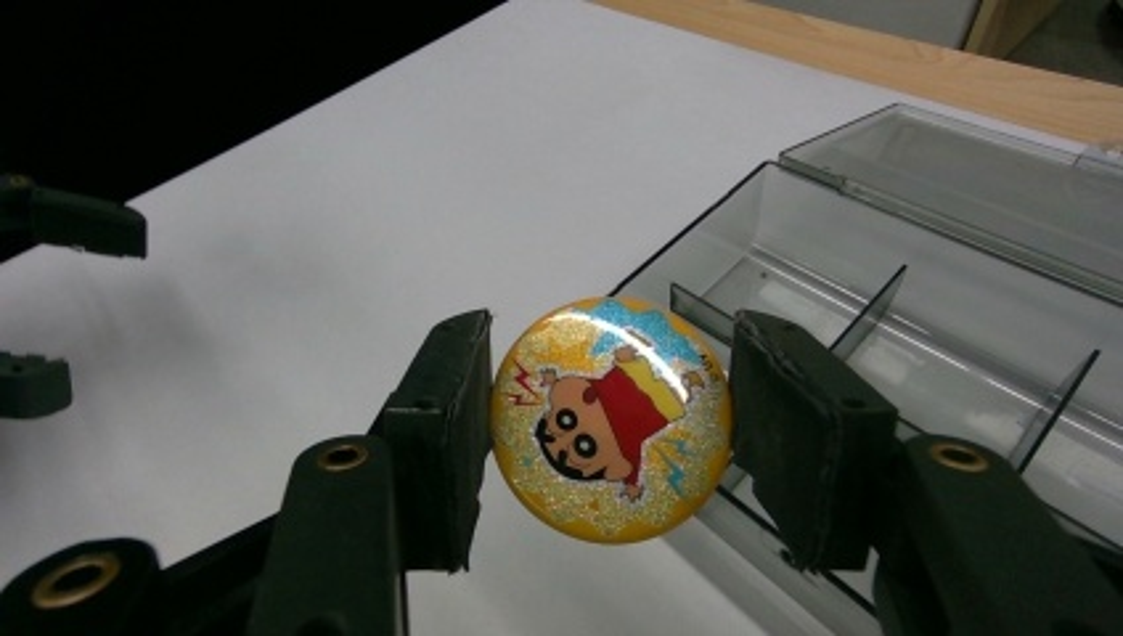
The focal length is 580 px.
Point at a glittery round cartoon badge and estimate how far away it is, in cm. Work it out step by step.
Location: (610, 393)
Edge pixels: (610, 298), (610, 541)
Span in pixels = 541 - 298 = 243 px
Actual span: about 3.8 cm
Depth = focal length * actual span / span in pixels = 580 * 3.8 / 243 = 9.1 cm
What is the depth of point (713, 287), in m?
0.245
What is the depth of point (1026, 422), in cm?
18.8
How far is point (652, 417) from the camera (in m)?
0.088
